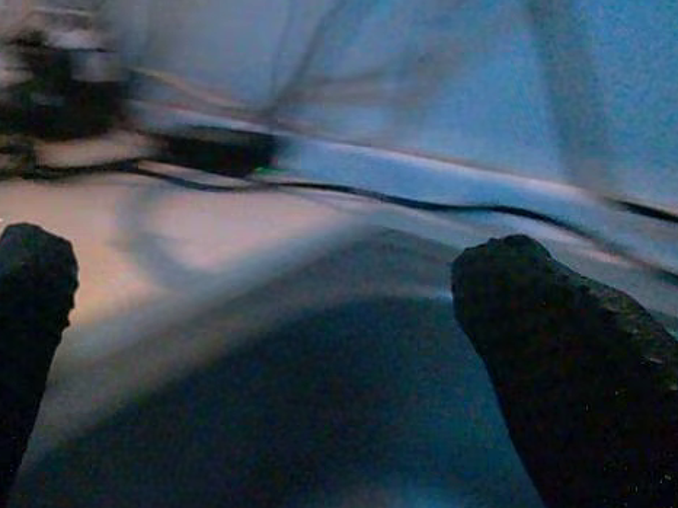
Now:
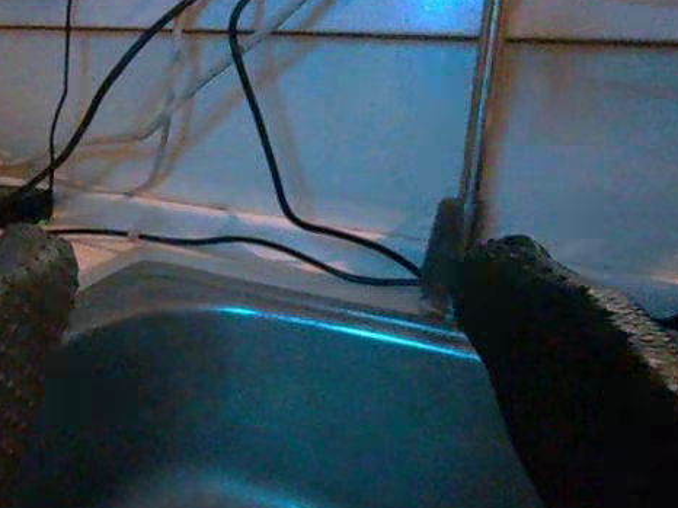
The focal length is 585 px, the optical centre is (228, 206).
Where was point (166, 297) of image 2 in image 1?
[396, 275]
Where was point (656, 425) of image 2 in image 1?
on the gripper
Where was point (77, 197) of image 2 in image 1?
[302, 144]
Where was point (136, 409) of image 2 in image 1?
[349, 401]
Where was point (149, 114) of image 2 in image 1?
[388, 46]
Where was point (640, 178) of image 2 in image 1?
out of view
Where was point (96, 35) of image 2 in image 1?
out of view
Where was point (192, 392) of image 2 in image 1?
[420, 393]
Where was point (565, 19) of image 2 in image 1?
out of view
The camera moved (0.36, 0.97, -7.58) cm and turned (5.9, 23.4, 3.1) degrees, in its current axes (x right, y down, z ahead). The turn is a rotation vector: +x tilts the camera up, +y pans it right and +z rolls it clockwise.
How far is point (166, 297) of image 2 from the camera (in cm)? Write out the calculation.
Match in image 1: (396, 275)
Lens distortion: small
With the camera's turn undone = (396, 275) rotated by (-5.9, -23.4, -3.1) degrees = (158, 332)
Disparity in y = 332 - 297 = 35 px
Pixels from centre = 332 - 206 = 126 px
Depth = (focal length * move down - pixels from centre * move ahead) / disparity = (585 * 0.97 - 126 * (-7.58)) / 35 = (567.45 - (-955.08)) / 35 = 1522.53 / 35 = 43.5 cm
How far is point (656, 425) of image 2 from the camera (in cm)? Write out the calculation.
Match in image 1: it moves with the camera, so can't triangulate
Depth by eye: about 6.1 cm
